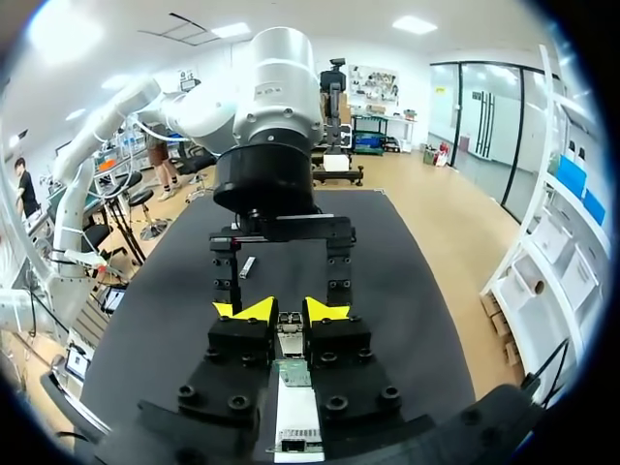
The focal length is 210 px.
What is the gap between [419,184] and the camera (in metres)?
2.398

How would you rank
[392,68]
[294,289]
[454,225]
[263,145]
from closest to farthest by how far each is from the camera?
[263,145] < [294,289] < [454,225] < [392,68]

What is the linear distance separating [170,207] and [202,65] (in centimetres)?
309.5

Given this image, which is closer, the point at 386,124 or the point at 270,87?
the point at 270,87

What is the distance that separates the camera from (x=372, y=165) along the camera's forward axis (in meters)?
2.990

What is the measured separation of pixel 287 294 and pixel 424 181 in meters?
2.915

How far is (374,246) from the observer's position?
43.3cm

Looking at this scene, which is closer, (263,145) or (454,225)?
(263,145)

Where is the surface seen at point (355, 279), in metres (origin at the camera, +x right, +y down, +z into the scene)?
(0.108, 0.101, 0.366)

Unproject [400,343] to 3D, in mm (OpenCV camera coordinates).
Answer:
(159, 181, 247)

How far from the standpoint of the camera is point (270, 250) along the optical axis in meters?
0.445

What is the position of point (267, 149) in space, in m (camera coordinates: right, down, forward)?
(-0.017, -0.045, 0.114)

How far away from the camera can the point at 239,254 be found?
440 millimetres

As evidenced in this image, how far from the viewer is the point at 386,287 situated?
1.121 ft

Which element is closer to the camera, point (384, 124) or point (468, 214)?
point (468, 214)

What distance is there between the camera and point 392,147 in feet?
11.759

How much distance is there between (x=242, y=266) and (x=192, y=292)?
4.71 inches

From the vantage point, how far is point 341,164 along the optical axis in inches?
89.84

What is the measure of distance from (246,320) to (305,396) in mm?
211

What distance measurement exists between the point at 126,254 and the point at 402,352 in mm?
2355

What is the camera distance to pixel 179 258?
43.3 centimetres

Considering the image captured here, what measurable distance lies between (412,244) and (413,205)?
1.842 metres

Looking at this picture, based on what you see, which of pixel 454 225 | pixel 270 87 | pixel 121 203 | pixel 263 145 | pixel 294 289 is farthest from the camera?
pixel 121 203
